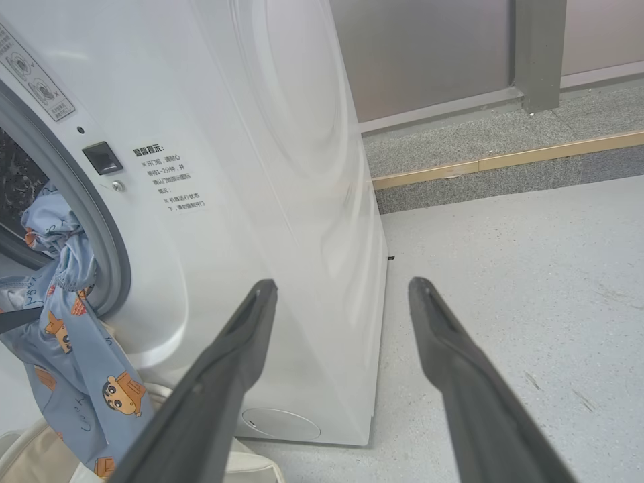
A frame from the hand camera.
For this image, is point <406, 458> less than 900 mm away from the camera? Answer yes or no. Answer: Yes
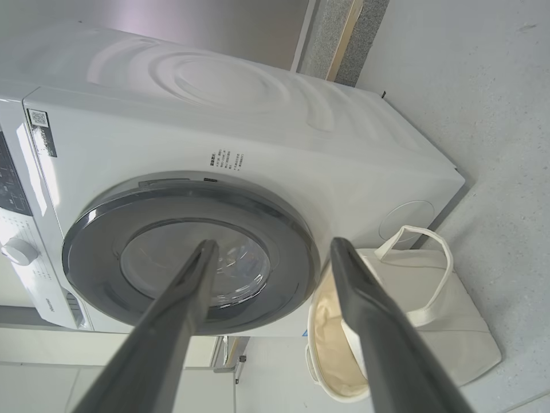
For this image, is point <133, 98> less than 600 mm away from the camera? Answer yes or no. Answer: Yes
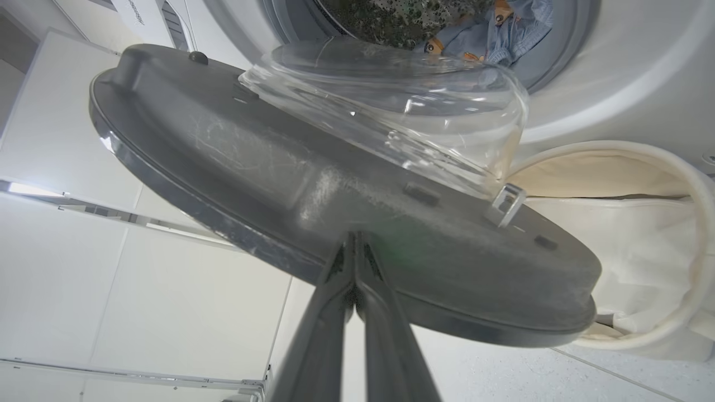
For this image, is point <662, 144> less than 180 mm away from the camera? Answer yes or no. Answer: No
